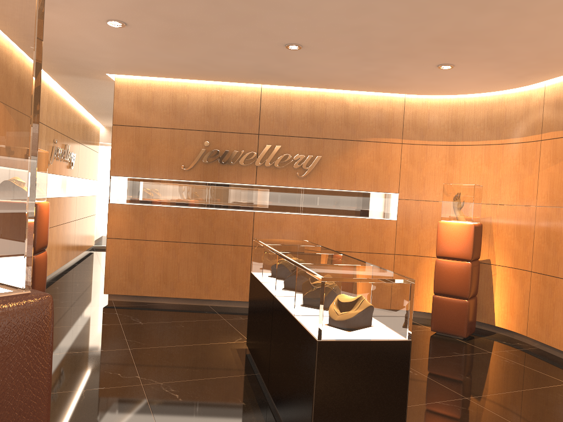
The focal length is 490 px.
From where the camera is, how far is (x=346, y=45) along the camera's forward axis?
5.11 m

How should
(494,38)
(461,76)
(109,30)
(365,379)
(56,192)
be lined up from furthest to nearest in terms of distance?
1. (56,192)
2. (461,76)
3. (109,30)
4. (494,38)
5. (365,379)

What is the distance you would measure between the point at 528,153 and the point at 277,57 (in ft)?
11.4

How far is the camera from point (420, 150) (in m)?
7.27

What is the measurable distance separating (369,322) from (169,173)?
4938mm

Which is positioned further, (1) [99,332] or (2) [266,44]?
(1) [99,332]

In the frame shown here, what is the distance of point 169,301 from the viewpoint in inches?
287

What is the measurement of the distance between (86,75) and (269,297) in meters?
4.89

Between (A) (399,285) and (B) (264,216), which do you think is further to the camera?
(B) (264,216)

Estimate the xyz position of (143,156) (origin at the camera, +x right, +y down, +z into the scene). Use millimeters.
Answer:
(-2032, -804, 7166)

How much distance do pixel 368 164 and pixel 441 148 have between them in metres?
1.10

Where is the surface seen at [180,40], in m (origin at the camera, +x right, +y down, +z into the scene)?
(-1.09, -1.84, 5.27)

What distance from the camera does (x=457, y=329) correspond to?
625 centimetres

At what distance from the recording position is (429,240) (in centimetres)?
726

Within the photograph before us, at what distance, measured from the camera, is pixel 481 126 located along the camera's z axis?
692 centimetres

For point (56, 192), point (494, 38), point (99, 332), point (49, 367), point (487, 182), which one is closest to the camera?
point (49, 367)

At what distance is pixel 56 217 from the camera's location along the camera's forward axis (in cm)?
872

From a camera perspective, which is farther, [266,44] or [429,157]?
[429,157]

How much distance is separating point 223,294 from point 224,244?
75 centimetres

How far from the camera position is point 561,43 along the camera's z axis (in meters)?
4.66

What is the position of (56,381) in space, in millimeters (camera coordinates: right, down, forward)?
(-1916, 1452, 4160)

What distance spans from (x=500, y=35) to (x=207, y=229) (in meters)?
4.55

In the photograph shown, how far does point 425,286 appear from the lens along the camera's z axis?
7.28m
